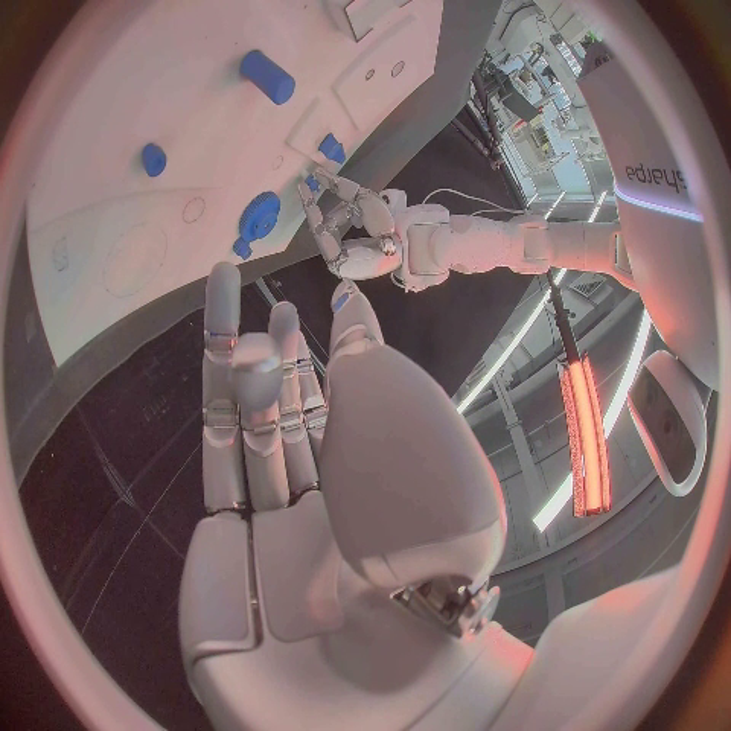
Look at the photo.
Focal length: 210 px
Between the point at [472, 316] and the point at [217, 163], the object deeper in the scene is the point at [472, 316].
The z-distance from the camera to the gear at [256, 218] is 0.211 m.
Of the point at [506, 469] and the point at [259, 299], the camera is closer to the point at [259, 299].
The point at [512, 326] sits 3.101 m from the camera.
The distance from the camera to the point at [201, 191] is 0.124 m.
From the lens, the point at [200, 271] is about 0.203 m away.
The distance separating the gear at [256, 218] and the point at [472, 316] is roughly 1.092 m.
